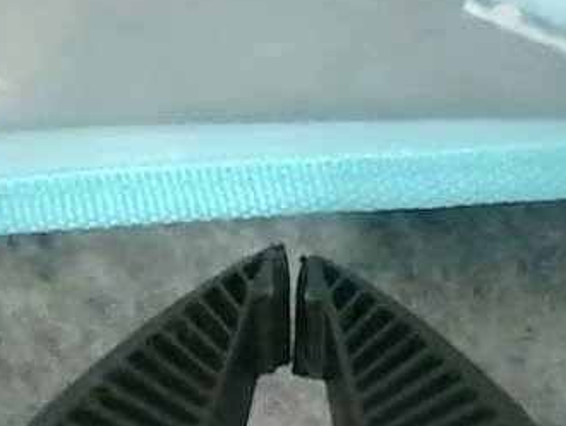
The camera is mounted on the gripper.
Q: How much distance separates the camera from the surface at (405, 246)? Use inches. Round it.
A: about 6 inches
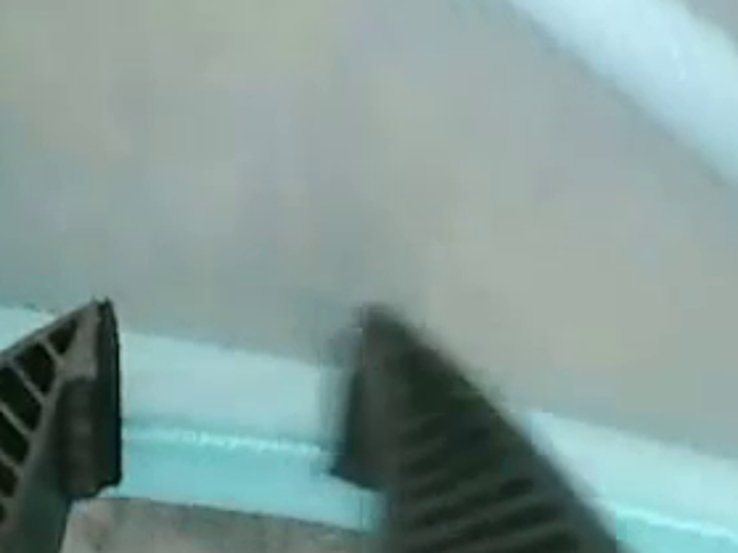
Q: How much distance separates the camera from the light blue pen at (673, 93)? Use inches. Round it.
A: about 6 inches
